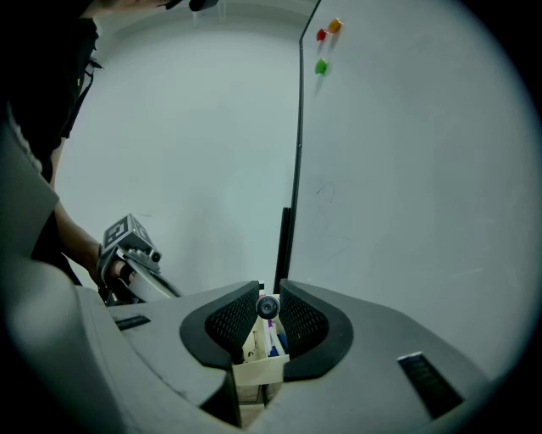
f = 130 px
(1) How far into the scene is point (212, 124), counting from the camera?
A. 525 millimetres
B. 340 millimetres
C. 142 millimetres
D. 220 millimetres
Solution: A. 525 millimetres
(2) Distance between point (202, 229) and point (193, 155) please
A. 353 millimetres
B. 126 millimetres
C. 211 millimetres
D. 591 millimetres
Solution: A. 353 millimetres
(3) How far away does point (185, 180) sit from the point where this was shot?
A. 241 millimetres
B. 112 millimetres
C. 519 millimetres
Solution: C. 519 millimetres
